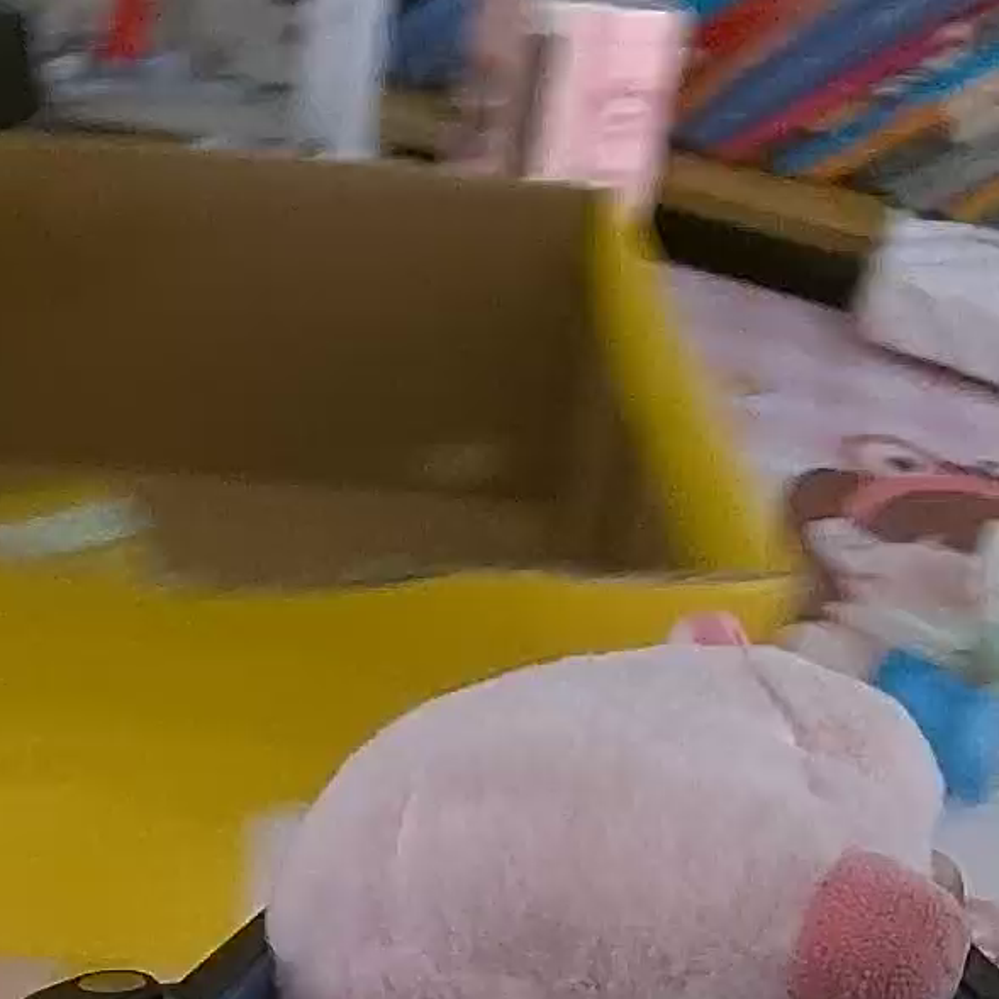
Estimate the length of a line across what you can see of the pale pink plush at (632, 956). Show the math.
Physical size: about 6.3 cm
Edges: (280, 975), (966, 939)
Size in pixels = sqrt((966 - 280)^2 + (975 - 939)^2) = 687 px
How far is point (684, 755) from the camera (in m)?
0.110
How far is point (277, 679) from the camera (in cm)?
21.3
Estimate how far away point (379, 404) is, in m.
0.414
